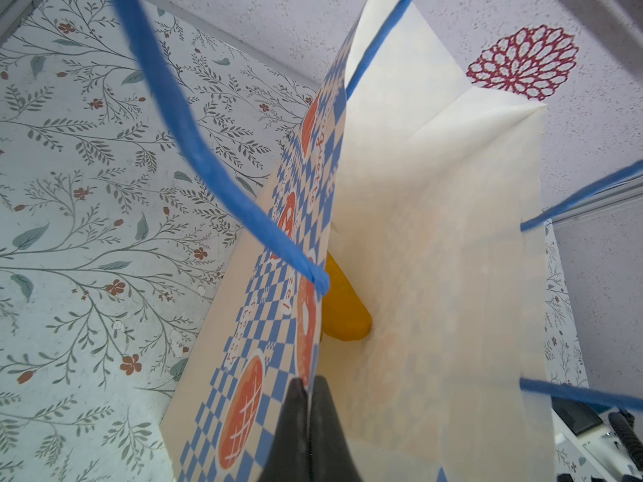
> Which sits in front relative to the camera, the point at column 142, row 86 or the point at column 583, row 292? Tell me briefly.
I'd say the point at column 142, row 86.
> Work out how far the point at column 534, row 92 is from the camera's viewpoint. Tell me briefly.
Depth: 51.4 cm.
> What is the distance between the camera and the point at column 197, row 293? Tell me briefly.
31.2 cm, roughly.
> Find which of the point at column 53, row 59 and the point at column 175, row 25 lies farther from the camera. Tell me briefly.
The point at column 175, row 25 sits farther back.
